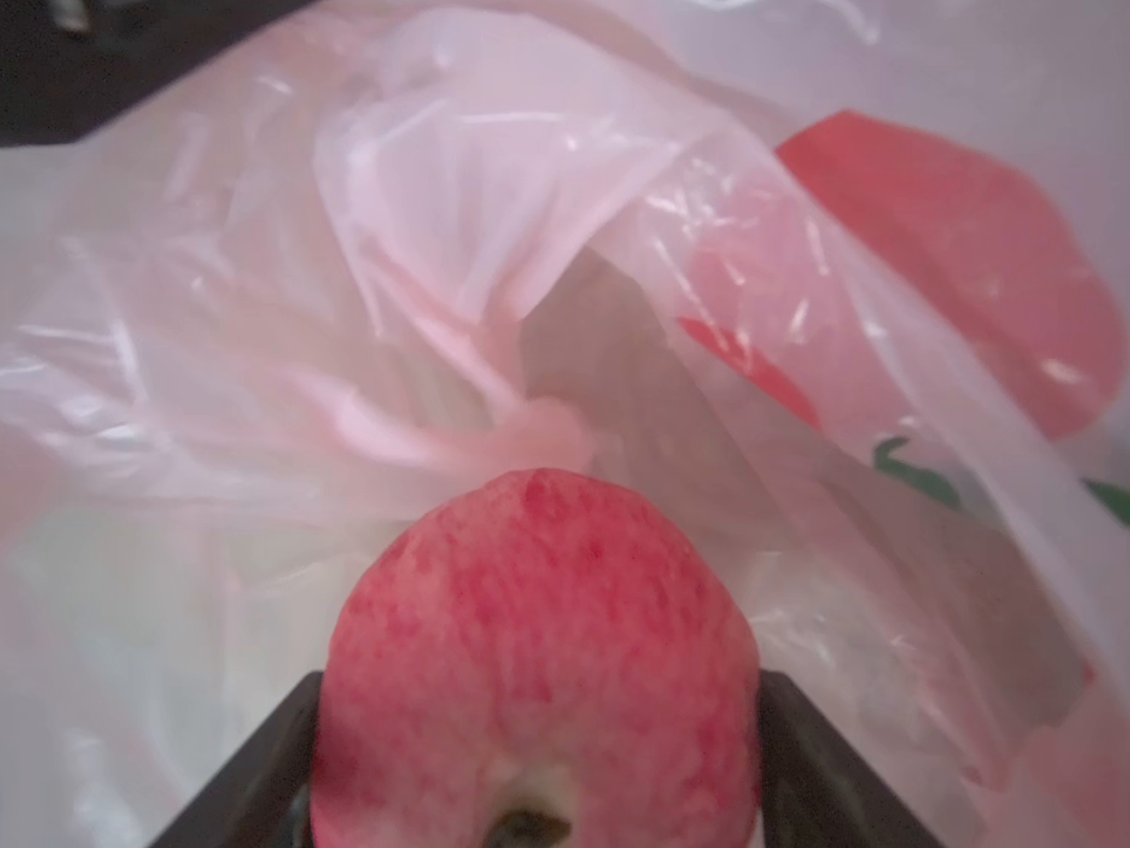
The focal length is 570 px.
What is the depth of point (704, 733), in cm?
7.7
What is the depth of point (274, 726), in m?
0.08
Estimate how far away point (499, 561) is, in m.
0.08
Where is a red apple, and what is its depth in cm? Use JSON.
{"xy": [534, 623], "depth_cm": 7.8}
